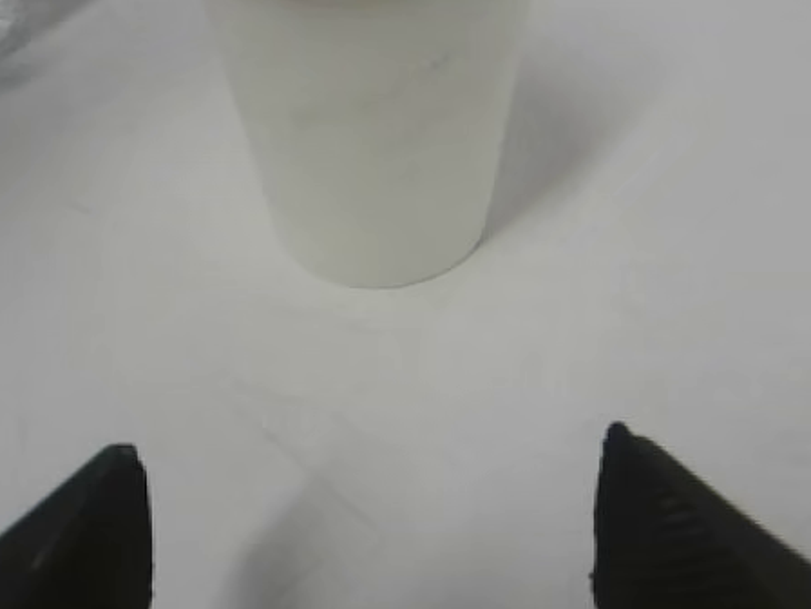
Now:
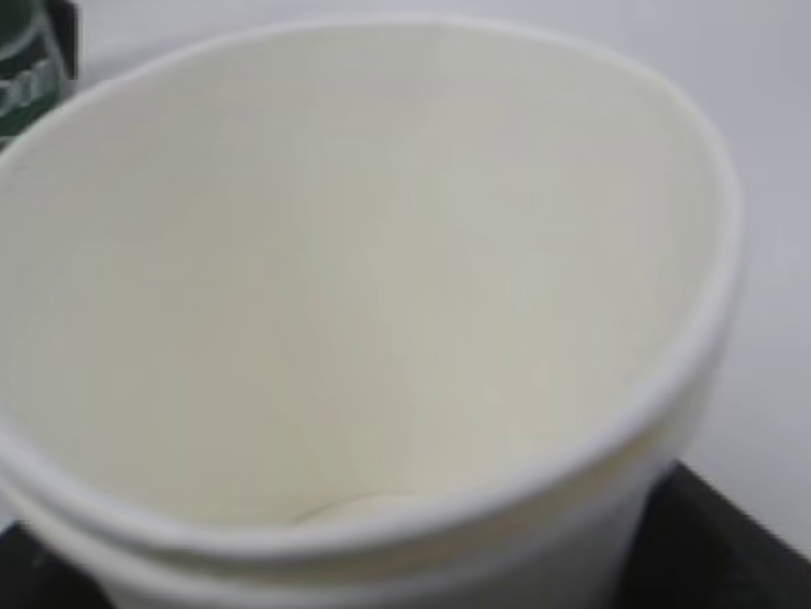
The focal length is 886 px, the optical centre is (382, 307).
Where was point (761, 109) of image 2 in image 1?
out of view
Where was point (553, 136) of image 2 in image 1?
out of view
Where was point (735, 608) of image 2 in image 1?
on the gripper
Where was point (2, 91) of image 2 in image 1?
out of view
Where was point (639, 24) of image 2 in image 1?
out of view
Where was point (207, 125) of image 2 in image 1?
out of view
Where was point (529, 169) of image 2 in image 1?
out of view
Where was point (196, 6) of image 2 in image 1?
out of view
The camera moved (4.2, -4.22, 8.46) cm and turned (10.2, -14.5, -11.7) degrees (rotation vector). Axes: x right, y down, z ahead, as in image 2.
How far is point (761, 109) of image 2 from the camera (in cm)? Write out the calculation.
Match in image 1: out of view, so can't triangulate
Depth by eye ≈ 27.9 cm
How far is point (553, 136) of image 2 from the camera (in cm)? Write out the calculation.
Match in image 1: out of view, so can't triangulate
Depth by eye ≈ 10.2 cm
